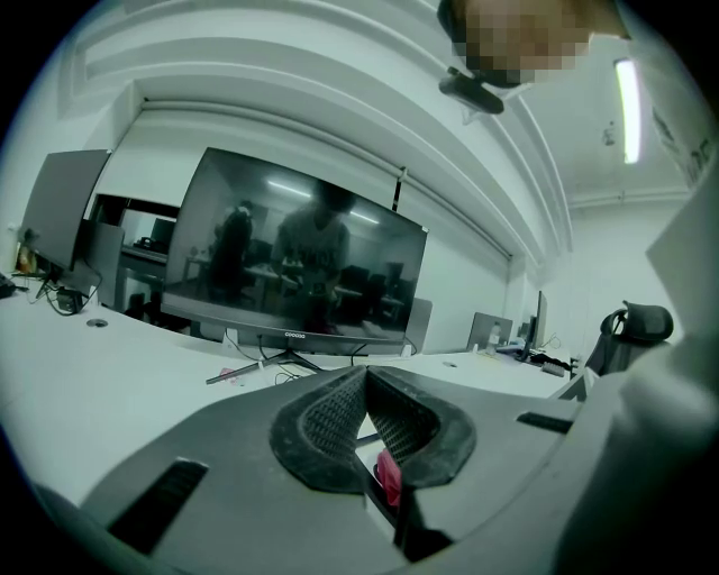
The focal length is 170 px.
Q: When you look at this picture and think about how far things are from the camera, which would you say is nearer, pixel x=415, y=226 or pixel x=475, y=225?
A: Pixel x=415, y=226 sits closer.
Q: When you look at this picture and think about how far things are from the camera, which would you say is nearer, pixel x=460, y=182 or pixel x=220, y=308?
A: Pixel x=220, y=308 sits closer.
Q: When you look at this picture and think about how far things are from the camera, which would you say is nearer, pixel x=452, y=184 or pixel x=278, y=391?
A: Pixel x=278, y=391 sits closer.
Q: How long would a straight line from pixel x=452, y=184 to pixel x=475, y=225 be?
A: Somewhere around 20.2 in.
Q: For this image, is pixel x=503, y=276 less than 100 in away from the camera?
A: yep
